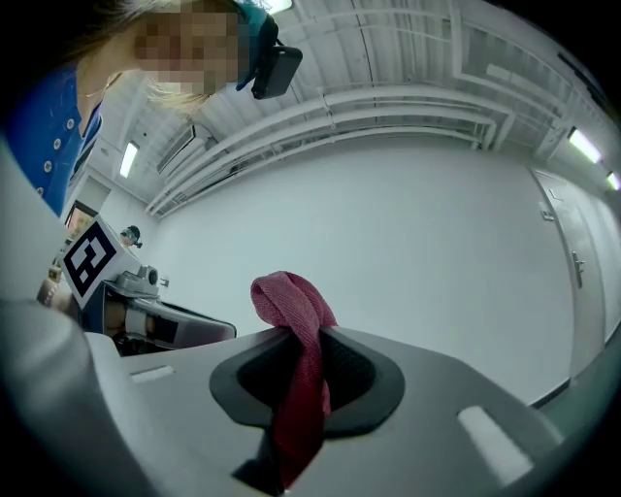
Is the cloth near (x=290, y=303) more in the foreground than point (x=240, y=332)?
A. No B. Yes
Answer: B
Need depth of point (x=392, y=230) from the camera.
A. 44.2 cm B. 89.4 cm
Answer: B
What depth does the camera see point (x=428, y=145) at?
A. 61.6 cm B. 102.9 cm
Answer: B
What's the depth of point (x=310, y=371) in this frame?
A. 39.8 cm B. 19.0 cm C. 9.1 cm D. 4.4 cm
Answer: C
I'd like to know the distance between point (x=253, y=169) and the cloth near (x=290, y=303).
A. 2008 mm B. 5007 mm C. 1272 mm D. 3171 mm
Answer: A
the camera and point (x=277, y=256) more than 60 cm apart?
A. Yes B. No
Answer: A
